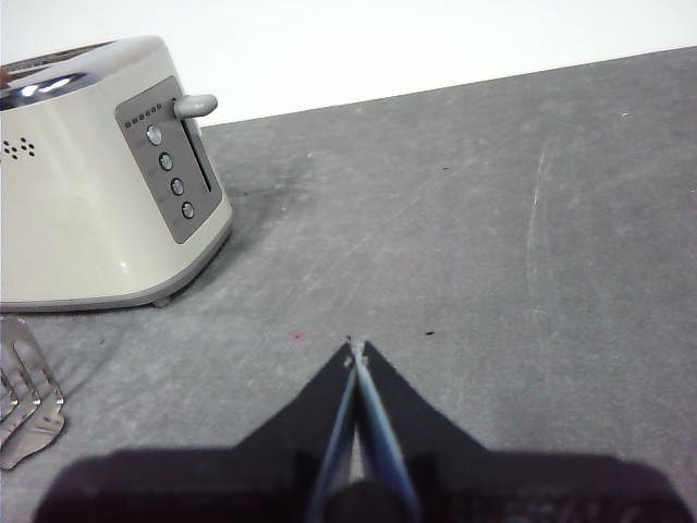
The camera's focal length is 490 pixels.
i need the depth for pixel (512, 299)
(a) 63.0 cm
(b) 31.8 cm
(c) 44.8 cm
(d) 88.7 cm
b
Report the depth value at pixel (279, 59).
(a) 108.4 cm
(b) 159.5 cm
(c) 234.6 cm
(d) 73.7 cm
d
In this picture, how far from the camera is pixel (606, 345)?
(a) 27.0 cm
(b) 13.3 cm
a
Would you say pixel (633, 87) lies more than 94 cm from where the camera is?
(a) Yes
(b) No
b
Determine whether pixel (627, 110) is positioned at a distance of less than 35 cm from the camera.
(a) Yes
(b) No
b
